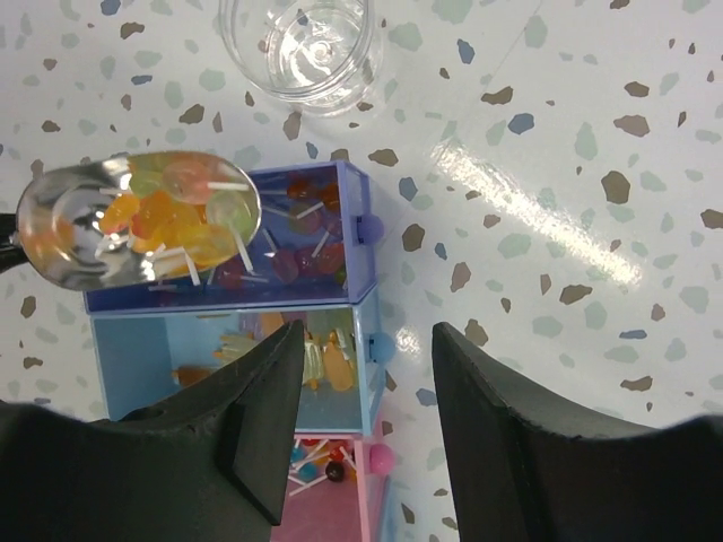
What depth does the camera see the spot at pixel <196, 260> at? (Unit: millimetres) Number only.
201
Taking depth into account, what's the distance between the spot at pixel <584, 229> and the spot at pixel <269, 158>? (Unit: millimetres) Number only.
214
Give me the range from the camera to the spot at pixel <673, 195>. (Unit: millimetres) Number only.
270
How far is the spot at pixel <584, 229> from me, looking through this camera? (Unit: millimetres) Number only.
281
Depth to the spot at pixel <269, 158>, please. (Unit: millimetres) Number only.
307
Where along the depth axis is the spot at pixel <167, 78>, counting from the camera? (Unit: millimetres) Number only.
310
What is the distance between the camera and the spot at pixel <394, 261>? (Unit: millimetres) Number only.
304
